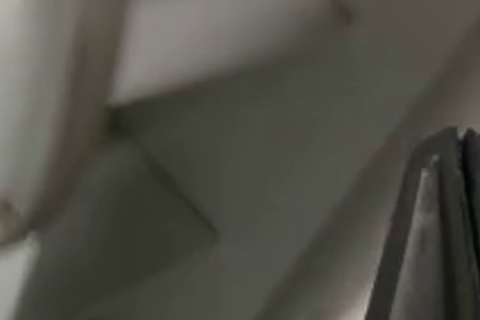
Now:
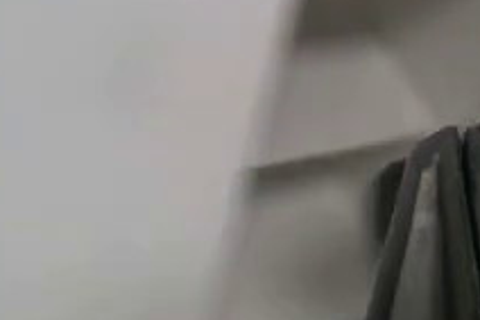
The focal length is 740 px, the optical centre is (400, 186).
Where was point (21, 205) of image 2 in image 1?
out of view
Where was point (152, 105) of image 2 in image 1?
out of view
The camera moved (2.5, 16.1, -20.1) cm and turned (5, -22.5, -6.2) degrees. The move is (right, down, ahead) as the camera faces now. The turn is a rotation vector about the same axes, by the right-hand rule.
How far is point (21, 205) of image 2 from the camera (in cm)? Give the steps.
Same point in image 1: out of view, so can't triangulate
Depth ~ 40.1 cm
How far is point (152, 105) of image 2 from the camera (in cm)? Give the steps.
Same point in image 1: out of view, so can't triangulate
Depth ~ 41.2 cm
